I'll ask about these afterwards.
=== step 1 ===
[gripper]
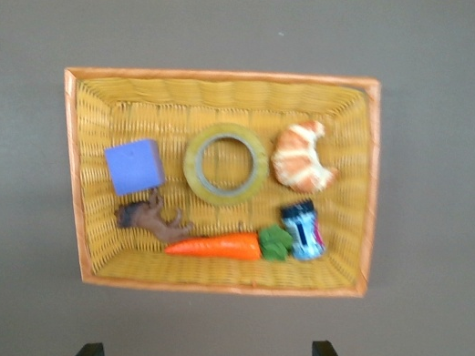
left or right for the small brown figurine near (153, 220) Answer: left
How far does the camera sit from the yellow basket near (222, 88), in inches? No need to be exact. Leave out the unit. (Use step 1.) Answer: 18
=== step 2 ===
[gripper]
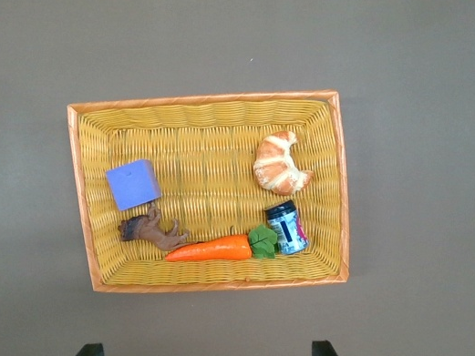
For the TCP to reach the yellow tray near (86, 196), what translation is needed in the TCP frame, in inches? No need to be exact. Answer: left 8, up 2 and forward 14
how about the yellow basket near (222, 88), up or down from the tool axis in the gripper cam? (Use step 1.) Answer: up
